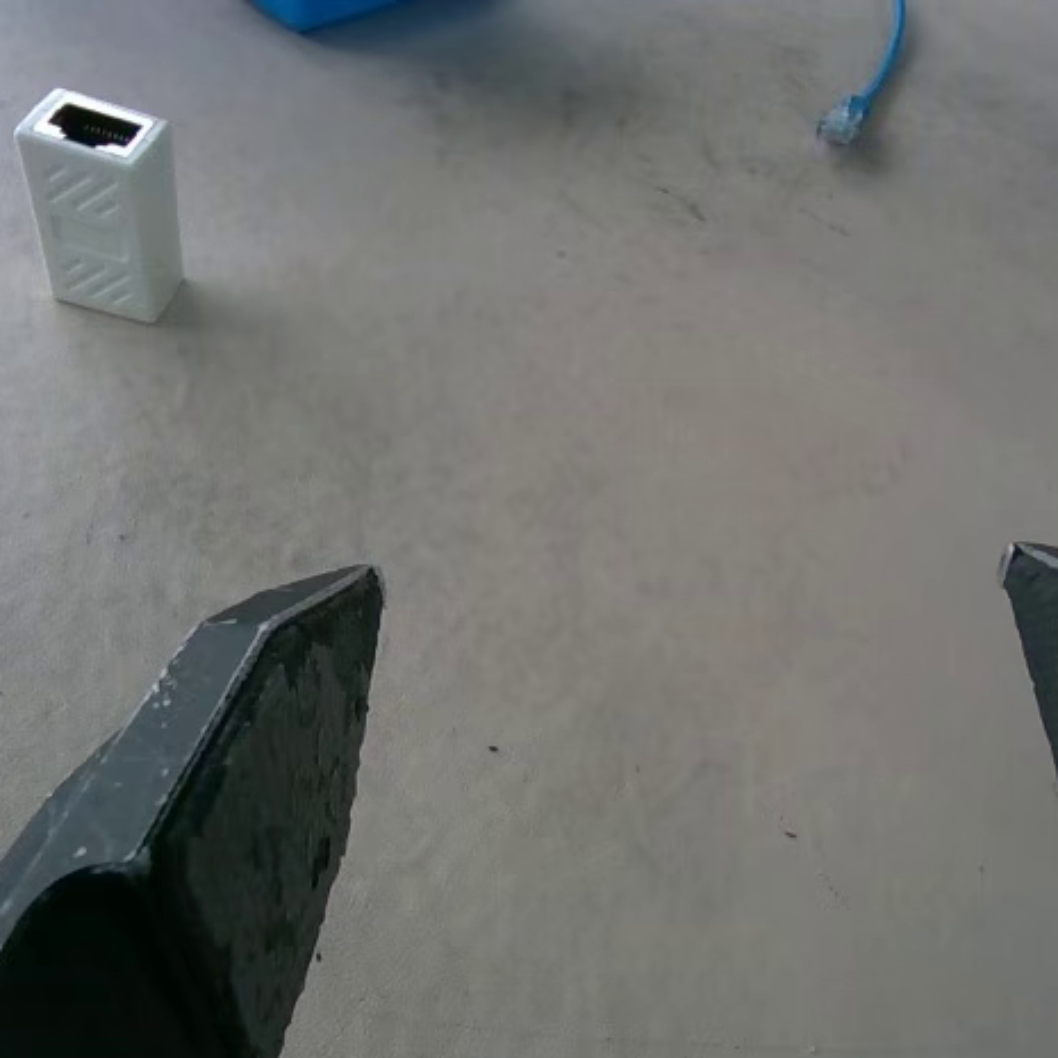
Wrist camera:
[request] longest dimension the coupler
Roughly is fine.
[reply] 0.04 m
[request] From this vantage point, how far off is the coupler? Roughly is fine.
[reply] 0.17 m
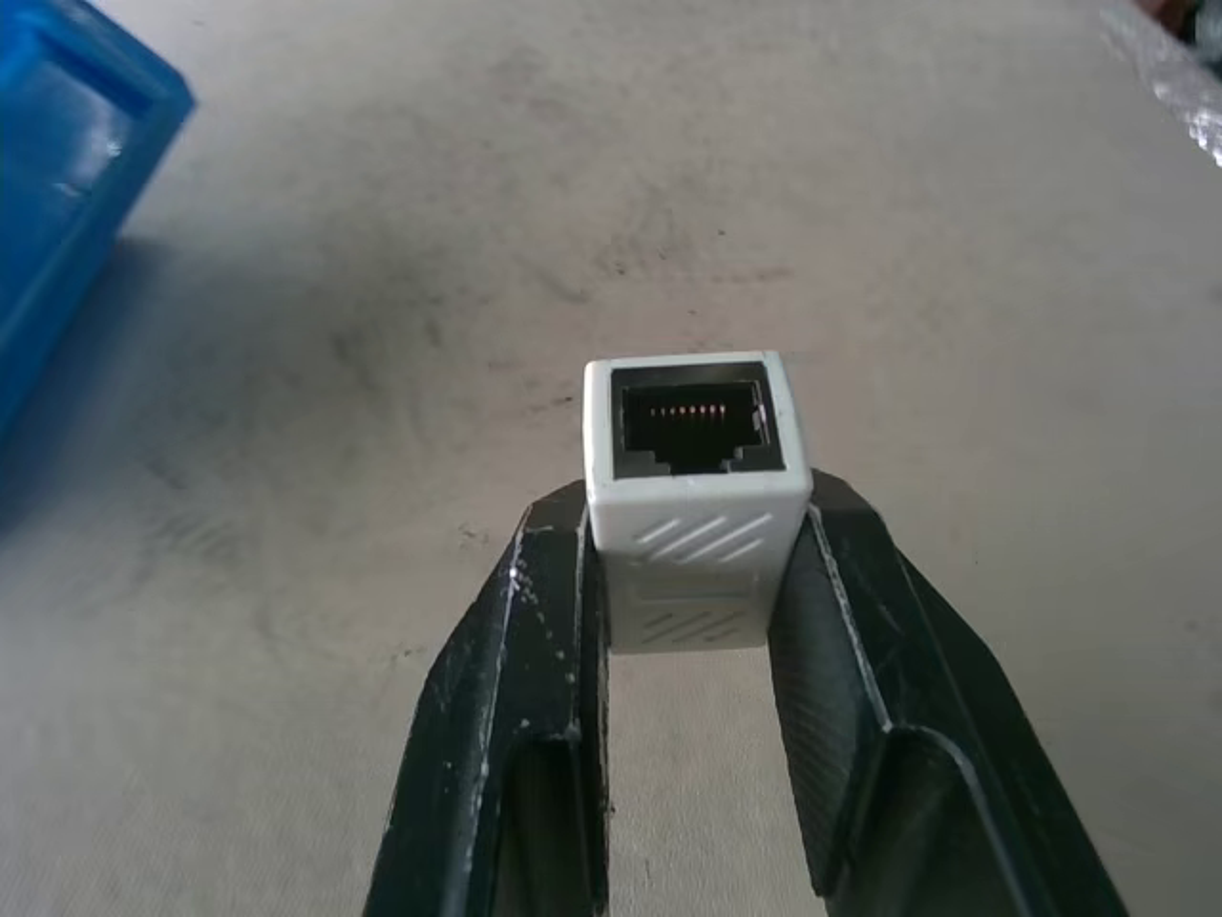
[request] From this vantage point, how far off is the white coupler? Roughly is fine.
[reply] 0.07 m
